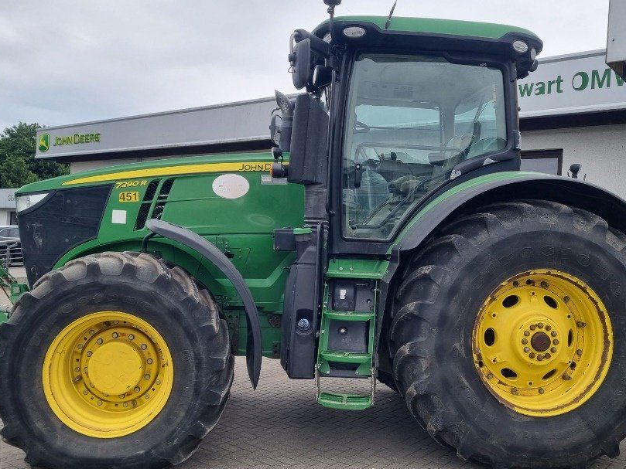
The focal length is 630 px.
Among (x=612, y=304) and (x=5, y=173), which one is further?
(x=5, y=173)

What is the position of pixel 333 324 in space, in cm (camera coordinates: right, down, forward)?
(13, 56, 396)

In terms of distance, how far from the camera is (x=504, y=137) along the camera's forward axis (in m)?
4.39

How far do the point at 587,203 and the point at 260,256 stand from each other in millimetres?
2255

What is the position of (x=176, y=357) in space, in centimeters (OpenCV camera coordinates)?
(-81, 73, 375)

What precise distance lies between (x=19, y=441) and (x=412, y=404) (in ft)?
7.53

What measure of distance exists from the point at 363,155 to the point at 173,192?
1.38m

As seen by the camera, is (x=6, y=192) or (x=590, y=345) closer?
(x=590, y=345)

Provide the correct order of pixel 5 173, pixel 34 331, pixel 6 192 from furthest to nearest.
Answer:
1. pixel 5 173
2. pixel 6 192
3. pixel 34 331

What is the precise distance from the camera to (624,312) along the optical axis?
12.7 feet

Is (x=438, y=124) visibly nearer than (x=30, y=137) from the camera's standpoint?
Yes

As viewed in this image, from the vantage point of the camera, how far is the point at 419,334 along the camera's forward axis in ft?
12.3

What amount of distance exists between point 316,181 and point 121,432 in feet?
6.25

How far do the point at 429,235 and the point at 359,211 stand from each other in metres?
0.57

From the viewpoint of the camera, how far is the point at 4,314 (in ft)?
15.1

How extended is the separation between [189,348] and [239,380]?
8.86 ft

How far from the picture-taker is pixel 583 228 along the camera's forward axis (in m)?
3.91

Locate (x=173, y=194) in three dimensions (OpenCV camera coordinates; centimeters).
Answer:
(-99, -29, 451)

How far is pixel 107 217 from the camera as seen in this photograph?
4555mm

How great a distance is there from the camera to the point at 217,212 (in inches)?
177

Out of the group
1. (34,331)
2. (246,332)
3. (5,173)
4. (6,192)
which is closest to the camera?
(34,331)

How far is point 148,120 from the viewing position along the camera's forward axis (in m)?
17.5

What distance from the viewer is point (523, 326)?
12.7 ft
